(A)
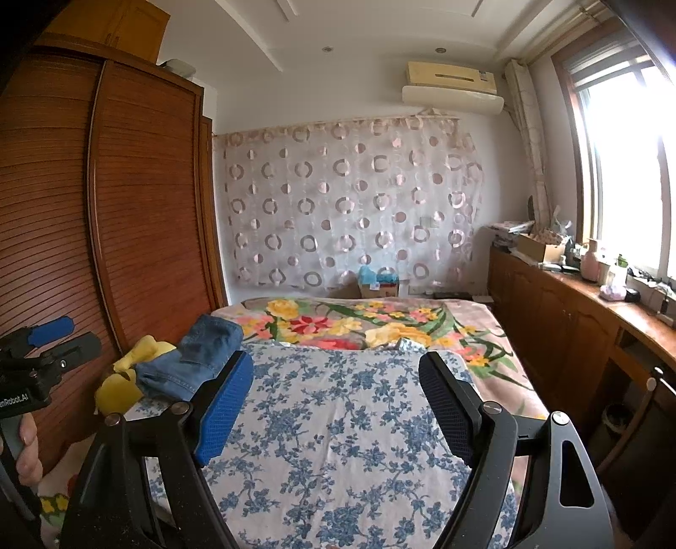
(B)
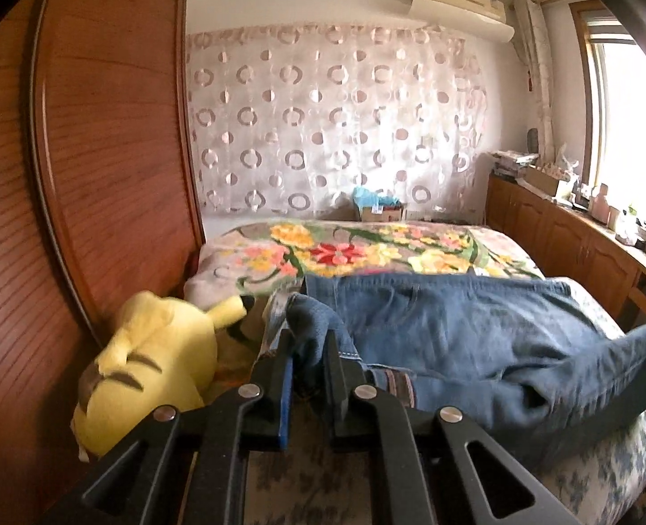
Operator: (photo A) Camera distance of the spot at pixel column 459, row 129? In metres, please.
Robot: 1.70 m
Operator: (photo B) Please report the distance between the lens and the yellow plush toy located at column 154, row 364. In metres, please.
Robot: 0.36 m
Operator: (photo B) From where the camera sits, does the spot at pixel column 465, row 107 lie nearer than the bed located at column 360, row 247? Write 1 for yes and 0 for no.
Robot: 0
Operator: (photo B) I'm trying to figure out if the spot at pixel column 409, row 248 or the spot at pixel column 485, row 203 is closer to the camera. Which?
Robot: the spot at pixel column 409, row 248
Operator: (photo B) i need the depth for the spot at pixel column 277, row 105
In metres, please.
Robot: 1.64 m
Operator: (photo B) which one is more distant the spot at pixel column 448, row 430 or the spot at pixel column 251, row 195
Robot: the spot at pixel column 251, row 195
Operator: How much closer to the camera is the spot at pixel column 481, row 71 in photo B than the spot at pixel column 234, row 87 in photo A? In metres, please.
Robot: 0.25 m
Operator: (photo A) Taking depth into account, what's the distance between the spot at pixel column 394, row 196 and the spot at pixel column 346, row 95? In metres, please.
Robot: 0.95 m
